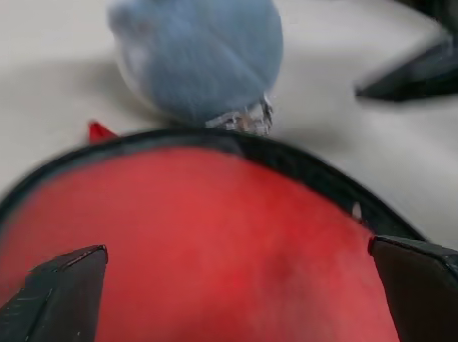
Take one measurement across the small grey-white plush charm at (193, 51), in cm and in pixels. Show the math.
True size ~ 7.8 cm
Endpoints: (118, 51), (283, 51)
Size in the image = 283 - 118 = 165 px
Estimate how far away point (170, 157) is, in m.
0.163
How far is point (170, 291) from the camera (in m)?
0.120
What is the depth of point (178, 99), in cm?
18.0
